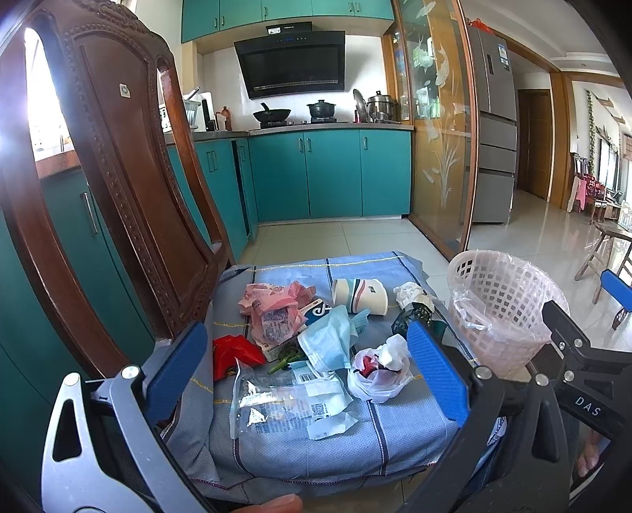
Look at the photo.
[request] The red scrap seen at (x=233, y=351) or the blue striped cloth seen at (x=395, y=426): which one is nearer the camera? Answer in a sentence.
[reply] Looking at the red scrap seen at (x=233, y=351) and the blue striped cloth seen at (x=395, y=426), the camera sits closer to the blue striped cloth.
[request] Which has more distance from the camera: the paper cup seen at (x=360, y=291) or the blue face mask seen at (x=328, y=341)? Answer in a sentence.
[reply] Of the two, the blue face mask seen at (x=328, y=341) and the paper cup seen at (x=360, y=291), the farther is the paper cup.
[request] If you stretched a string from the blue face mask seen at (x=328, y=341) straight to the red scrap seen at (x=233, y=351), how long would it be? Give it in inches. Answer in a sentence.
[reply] The red scrap seen at (x=233, y=351) lies at a distance from the blue face mask seen at (x=328, y=341) of about 5.2 inches.
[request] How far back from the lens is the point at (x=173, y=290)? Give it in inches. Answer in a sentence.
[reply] The point at (x=173, y=290) lies at roughly 10.8 inches from the camera.
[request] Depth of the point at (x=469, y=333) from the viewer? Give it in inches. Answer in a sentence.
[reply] The z-distance from the camera to the point at (x=469, y=333) is 11.6 inches.
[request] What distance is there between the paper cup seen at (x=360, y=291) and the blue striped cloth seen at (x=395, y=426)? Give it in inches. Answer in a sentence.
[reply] The distance from the paper cup seen at (x=360, y=291) to the blue striped cloth seen at (x=395, y=426) is 8.7 inches.
